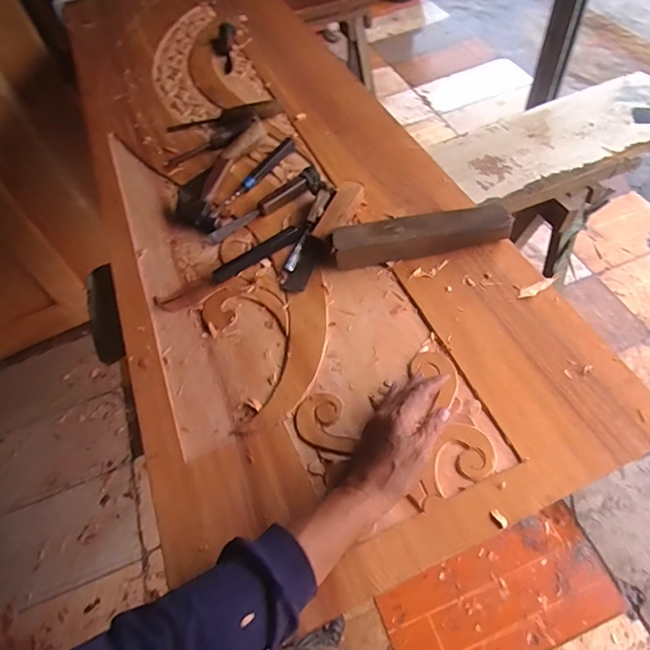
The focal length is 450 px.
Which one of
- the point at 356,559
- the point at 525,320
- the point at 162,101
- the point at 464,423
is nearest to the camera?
the point at 356,559

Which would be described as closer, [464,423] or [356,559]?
[356,559]

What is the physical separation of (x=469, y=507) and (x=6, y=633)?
1.453 m

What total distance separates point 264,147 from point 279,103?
138 mm

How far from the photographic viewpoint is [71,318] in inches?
71.08

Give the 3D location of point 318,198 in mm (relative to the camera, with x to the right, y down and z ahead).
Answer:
(-10, -210, 742)

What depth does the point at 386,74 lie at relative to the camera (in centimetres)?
246.3

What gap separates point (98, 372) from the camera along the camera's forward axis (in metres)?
1.667

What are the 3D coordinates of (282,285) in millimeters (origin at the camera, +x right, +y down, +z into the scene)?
(-64, -60, 680)

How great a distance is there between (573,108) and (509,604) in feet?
3.933

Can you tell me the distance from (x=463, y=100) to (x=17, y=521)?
8.615 feet

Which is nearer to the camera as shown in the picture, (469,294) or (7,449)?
(469,294)

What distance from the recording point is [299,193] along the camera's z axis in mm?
779

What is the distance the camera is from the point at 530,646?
1129 mm

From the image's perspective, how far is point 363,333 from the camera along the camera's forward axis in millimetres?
626

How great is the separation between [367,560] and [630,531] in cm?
116.7

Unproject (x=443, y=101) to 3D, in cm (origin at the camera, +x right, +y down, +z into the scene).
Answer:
(63.0, -118.6, 234.9)

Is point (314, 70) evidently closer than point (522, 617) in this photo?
Yes

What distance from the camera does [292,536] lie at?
41.4 cm

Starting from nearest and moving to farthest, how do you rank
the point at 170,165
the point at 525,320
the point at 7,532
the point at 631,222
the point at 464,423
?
1. the point at 464,423
2. the point at 525,320
3. the point at 170,165
4. the point at 7,532
5. the point at 631,222

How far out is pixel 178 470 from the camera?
21.11 inches

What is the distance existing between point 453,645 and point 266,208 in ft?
3.822

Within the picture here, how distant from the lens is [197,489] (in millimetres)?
523
